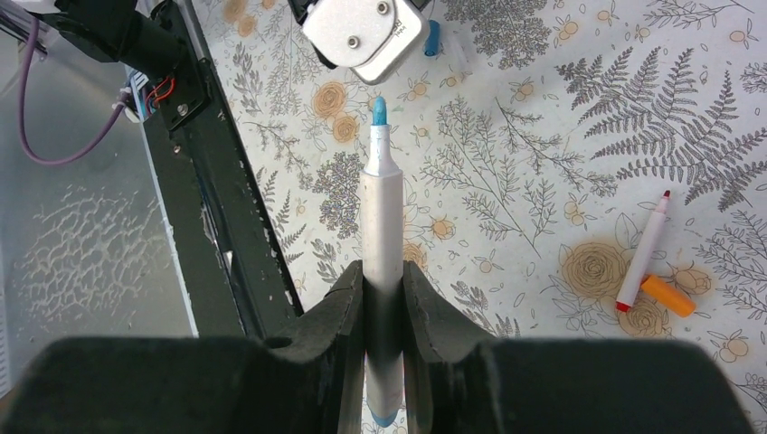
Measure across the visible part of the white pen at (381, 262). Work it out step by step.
Actual size: about 1.2 cm
Edge pixels: (362, 262), (403, 262)
Size in the image = 403 - 362 = 41 px
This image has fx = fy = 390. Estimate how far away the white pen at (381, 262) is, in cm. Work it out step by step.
Depth = focal length * actual size / size in the image = 390 * 1.2 / 41 = 11.4 cm
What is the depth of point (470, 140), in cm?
33.2
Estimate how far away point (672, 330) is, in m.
0.253
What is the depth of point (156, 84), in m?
0.504
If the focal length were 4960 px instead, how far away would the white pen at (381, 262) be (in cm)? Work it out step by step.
Depth = focal length * actual size / size in the image = 4960 * 1.2 / 41 = 145.2 cm
